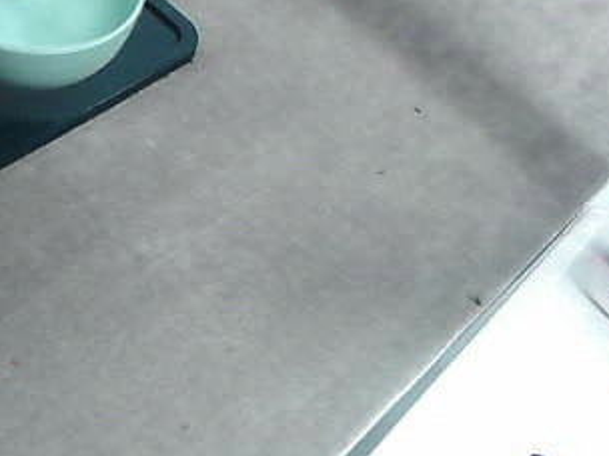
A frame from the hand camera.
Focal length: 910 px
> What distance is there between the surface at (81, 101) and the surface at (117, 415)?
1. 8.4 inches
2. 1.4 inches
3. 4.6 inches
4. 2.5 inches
1.
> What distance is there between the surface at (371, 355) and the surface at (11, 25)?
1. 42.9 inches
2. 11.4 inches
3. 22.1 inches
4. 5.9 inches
2.
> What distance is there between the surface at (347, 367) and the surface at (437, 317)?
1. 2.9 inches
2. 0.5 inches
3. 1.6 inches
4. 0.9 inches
1.
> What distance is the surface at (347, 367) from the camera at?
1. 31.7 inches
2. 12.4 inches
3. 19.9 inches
3.
